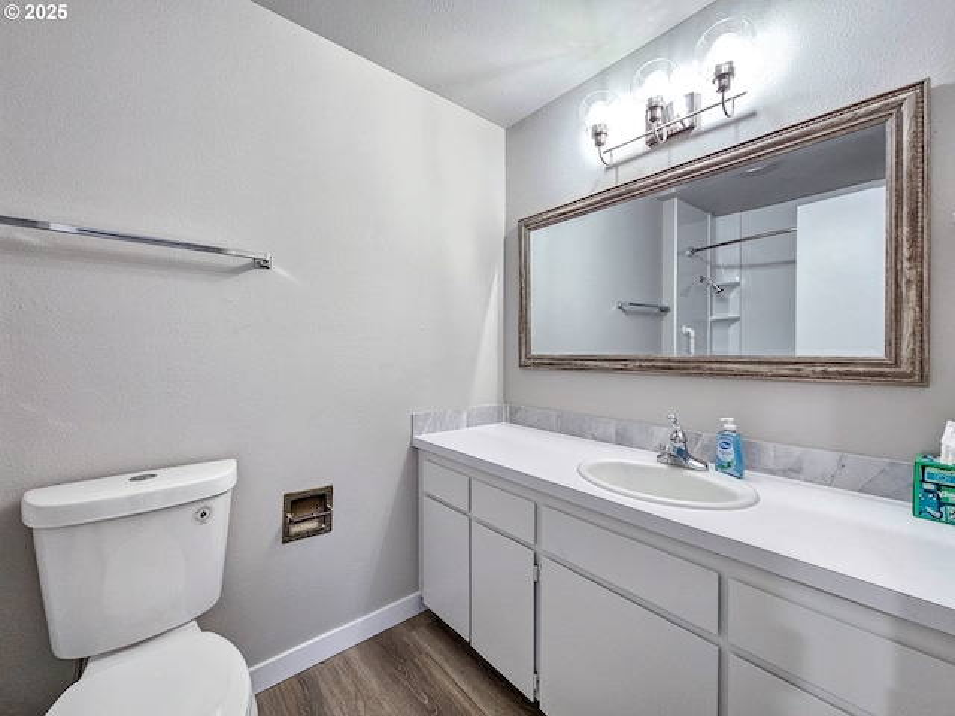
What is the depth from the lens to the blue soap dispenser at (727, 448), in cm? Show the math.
Edges: (729, 417), (729, 475)
Actual size across the line of sight: about 17.4 cm
Size in the image = 475 - 417 = 58 px
Focal length: about 410 px
Depth = focal length * actual size / size in the image = 410 * 17.4 / 58 = 123.0 cm
